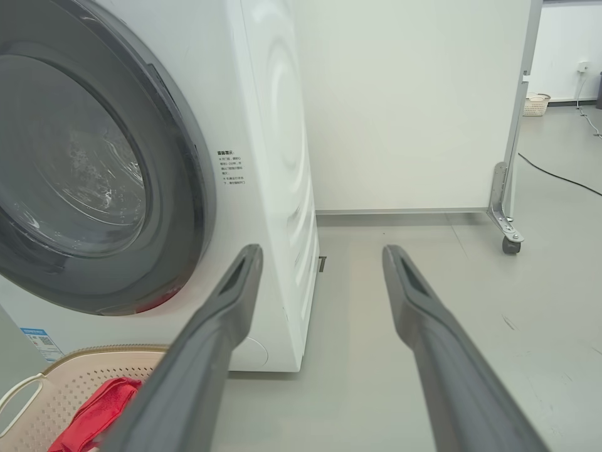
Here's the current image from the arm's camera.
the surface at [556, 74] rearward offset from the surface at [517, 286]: 60in.
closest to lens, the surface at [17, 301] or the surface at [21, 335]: The surface at [17, 301].
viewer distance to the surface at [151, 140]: 13in.
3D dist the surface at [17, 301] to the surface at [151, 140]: 19in.
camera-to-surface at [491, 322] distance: 25in.
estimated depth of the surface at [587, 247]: 31in.
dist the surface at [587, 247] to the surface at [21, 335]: 58in.
